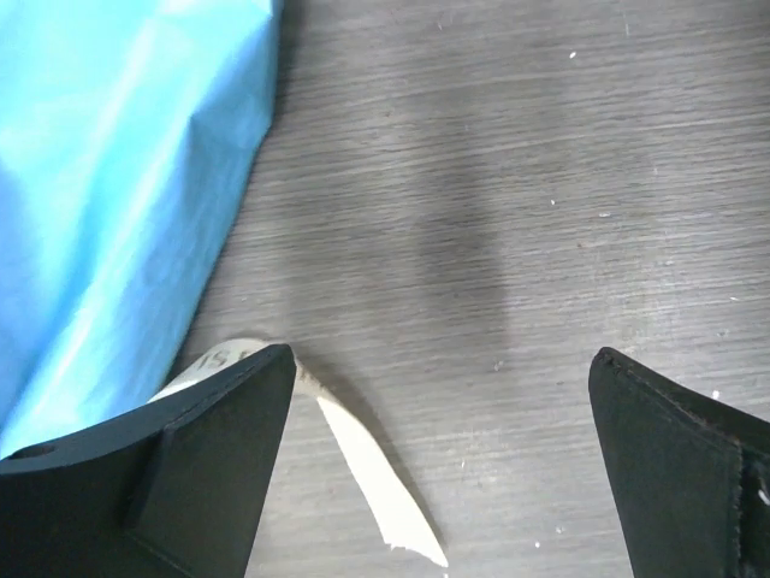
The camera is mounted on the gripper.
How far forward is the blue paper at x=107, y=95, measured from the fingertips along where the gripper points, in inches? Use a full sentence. Looking down the gripper's axis, the fingertips are behind the blue paper at x=107, y=95 by 3.0 in.
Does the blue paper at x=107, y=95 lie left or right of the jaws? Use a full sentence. Relative to my fingers, the blue paper at x=107, y=95 is on my left.
